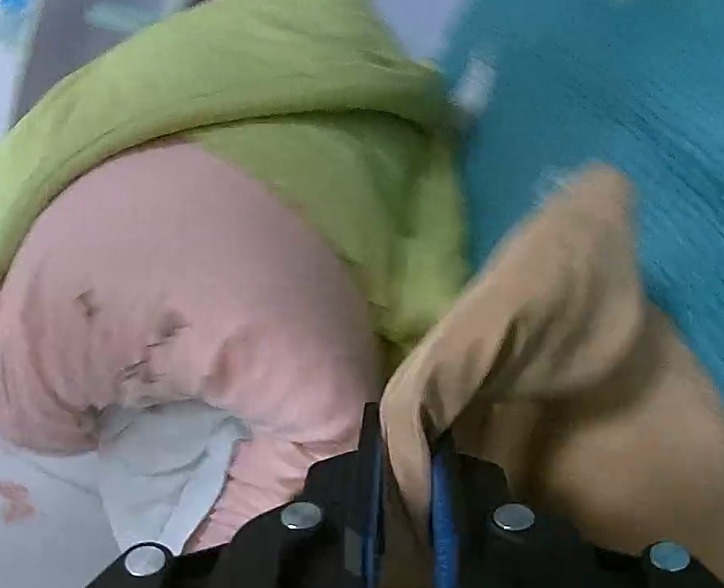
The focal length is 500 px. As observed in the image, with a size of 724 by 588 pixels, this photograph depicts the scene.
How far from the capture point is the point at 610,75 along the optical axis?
1.173ft

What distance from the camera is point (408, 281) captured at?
1.285 feet

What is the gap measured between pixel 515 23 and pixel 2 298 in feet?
2.289

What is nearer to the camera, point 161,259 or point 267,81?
point 161,259

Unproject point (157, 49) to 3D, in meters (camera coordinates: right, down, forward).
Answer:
(-0.220, -0.256, 0.456)

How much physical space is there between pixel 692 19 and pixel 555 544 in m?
0.394

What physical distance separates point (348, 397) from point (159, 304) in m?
0.146

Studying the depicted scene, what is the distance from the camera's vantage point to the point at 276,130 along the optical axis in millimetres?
379

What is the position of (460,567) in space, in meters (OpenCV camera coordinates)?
(0.013, 0.039, 0.063)

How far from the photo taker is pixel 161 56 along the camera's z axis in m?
0.445

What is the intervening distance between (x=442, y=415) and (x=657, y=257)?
0.220 meters

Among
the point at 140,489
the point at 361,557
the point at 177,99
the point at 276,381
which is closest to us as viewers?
the point at 361,557

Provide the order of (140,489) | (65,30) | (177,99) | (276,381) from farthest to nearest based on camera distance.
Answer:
(65,30), (140,489), (177,99), (276,381)

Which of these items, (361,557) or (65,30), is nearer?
(361,557)

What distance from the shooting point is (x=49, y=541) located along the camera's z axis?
697mm

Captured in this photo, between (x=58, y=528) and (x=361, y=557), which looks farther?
(x=58, y=528)

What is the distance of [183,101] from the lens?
38.9 centimetres

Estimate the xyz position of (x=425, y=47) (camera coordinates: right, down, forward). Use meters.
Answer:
(0.096, -0.395, 0.731)

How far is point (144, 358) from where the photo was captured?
33.5 cm

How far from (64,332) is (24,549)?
63.3 cm

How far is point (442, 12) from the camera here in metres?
0.694

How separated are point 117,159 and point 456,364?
1.254 feet

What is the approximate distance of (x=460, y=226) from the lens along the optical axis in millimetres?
461
